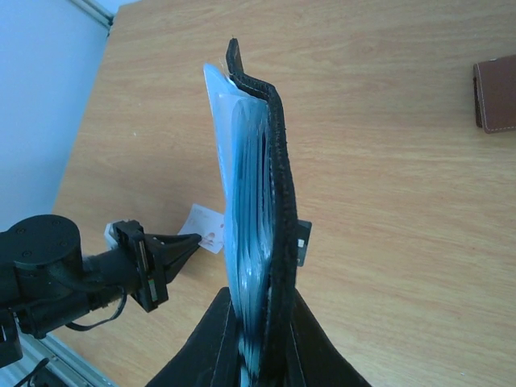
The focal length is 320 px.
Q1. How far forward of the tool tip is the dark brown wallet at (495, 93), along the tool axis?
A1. Around 24 centimeters.

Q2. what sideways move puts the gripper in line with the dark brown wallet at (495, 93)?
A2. 22 centimeters right.

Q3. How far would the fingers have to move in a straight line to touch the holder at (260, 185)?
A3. Around 4 centimeters.

